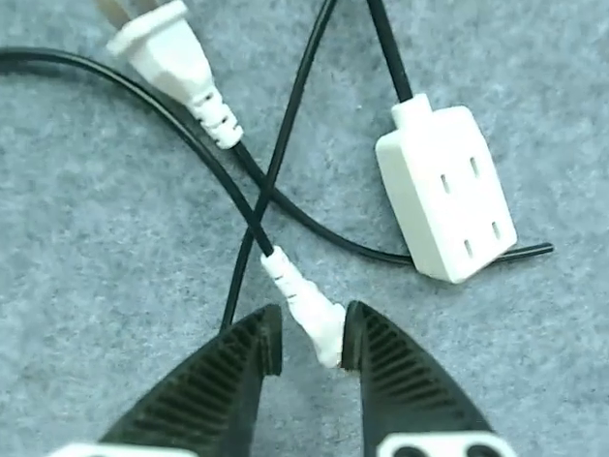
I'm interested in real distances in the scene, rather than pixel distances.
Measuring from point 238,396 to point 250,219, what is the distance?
0.059m

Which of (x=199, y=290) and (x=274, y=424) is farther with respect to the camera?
(x=274, y=424)

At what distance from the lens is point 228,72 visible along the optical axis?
0.430 ft

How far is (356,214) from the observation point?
0.151 meters

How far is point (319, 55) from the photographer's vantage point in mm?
135

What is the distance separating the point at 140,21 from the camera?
0.109 meters

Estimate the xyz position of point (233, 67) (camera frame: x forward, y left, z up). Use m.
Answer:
(0.131, 0.021, 0.048)

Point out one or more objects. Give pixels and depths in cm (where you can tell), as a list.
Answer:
- small white two-prong plug [322, 337]
- white outlet socket [445, 189]: 13.4 cm

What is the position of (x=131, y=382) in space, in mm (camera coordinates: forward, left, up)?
(150, 59, -52)

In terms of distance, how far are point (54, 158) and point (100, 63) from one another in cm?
3.0

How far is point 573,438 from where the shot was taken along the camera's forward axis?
20.1cm

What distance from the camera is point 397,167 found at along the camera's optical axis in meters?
0.134

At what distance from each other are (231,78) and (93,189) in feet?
0.173

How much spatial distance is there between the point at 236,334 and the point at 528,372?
14.0 centimetres

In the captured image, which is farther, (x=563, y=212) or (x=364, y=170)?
(x=563, y=212)

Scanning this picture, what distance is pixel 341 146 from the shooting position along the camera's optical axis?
14.3 cm

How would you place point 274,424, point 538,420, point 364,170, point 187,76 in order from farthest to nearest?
point 538,420, point 274,424, point 364,170, point 187,76

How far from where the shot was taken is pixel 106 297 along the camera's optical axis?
0.141 metres
